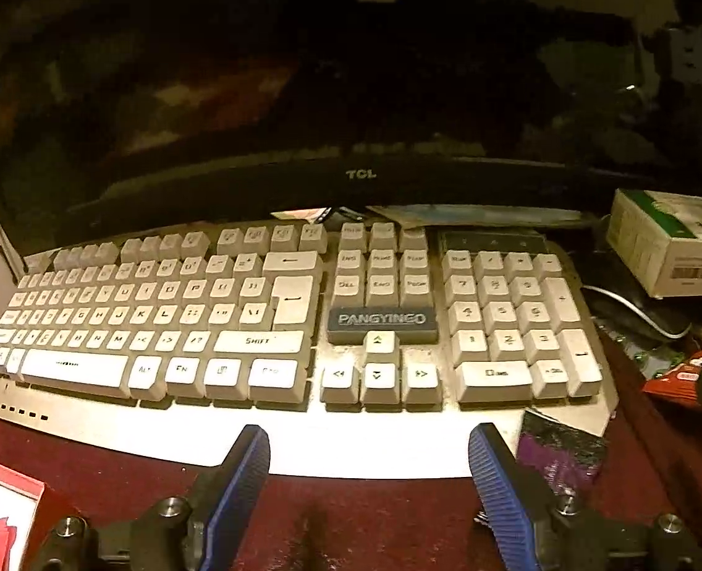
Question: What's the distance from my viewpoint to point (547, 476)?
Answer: 12.1 centimetres

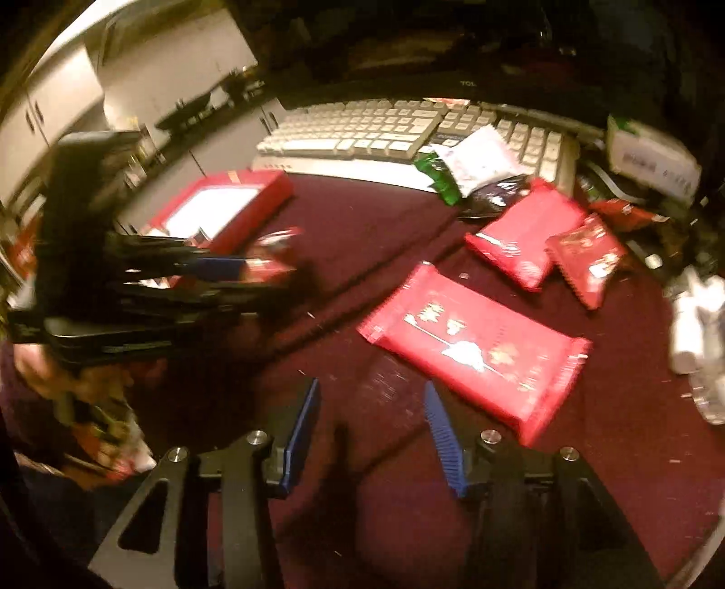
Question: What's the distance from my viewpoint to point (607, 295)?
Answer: 13.5 centimetres

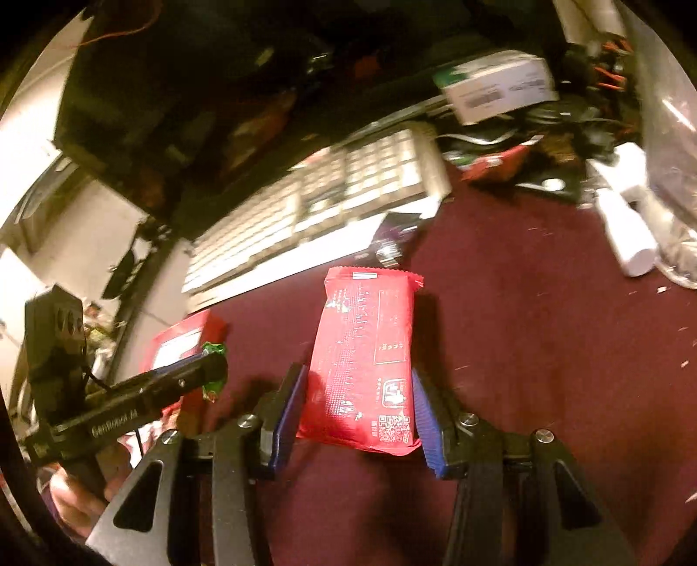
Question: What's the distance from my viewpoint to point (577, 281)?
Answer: 10.9 centimetres

